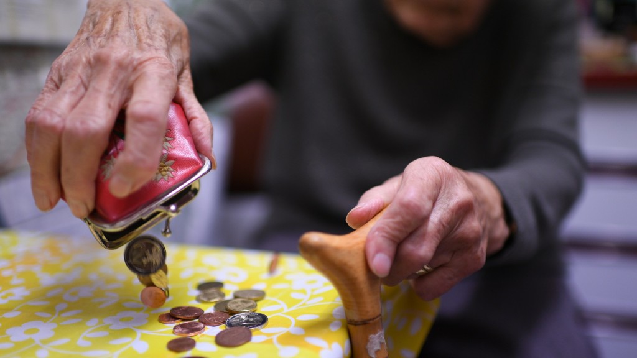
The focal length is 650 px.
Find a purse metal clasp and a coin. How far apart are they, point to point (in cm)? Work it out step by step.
Purse metal clasp: pixel (147, 212), depth ≈ 35.9 cm
Coin: pixel (144, 255), depth ≈ 39.3 cm
Gap across the image ≈ 2.9 cm
Depth gap = 39.3 - 35.9 = 3.4 cm
Straight-line distance = √(gap across the image² + depth gap²) = √(2.9² + 3.4²) = 4.5 cm
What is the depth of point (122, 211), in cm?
35.3
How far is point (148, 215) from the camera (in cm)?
36.2
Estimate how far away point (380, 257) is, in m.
0.336
